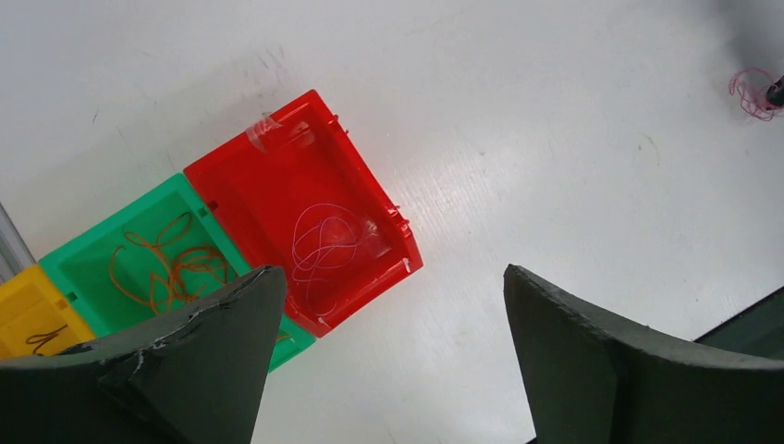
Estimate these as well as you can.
| the yellow bin at <42, 326> range from camera | 35 cm |
| true width of the red plastic bin at <309, 216> | 12 cm |
| measured depth of the red plastic bin at <309, 216> | 39 cm |
| length estimate for the red plastic bin at <309, 216> | 18 cm |
